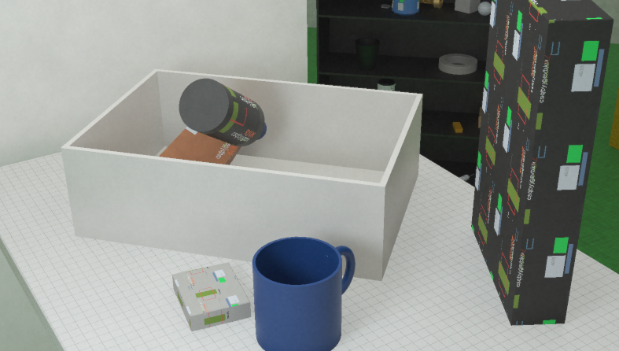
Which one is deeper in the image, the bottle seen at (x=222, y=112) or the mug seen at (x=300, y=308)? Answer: the bottle
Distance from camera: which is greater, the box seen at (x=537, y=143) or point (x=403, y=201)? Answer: point (x=403, y=201)
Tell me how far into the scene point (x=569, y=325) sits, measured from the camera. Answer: 34.8in
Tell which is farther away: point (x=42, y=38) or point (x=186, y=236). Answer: point (x=42, y=38)
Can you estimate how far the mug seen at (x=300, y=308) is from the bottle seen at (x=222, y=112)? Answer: 10.8in
